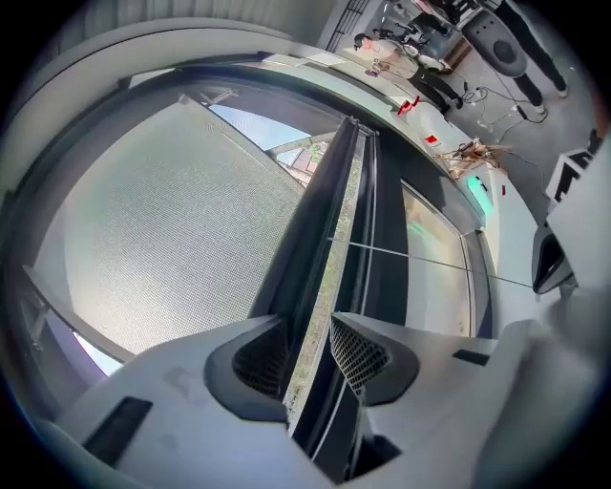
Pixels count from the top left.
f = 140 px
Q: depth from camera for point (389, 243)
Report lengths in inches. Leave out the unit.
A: 7
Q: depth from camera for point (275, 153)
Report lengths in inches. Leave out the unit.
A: 19
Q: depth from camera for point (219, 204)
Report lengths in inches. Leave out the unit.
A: 16
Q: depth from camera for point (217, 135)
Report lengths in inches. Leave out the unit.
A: 16
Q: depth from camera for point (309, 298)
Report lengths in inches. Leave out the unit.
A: 5
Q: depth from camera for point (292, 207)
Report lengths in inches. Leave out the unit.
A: 23
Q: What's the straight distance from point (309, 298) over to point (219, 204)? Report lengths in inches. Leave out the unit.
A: 17
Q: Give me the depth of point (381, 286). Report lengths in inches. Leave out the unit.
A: 6
